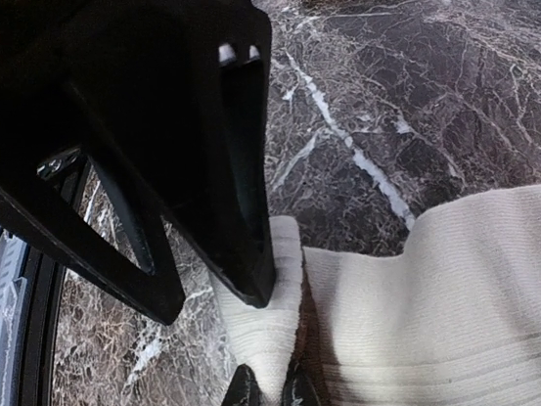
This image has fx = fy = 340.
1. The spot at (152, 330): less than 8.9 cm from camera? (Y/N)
N
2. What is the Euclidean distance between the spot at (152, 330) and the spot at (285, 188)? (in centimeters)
Estimated: 9 cm.
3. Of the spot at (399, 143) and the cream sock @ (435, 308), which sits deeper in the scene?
The spot at (399, 143) is further away.
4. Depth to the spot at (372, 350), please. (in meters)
That's 0.09 m.
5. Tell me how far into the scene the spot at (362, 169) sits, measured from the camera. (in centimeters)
14 cm from the camera.
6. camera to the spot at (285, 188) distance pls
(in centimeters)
15 cm or so.
